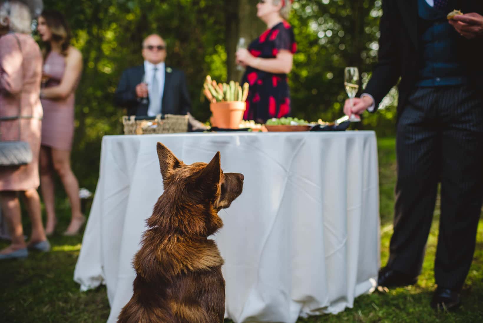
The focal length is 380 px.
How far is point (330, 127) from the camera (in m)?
2.527
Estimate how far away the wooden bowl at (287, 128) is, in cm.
250.0
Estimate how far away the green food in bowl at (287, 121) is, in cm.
259.0
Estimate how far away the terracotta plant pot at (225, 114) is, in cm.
264.3
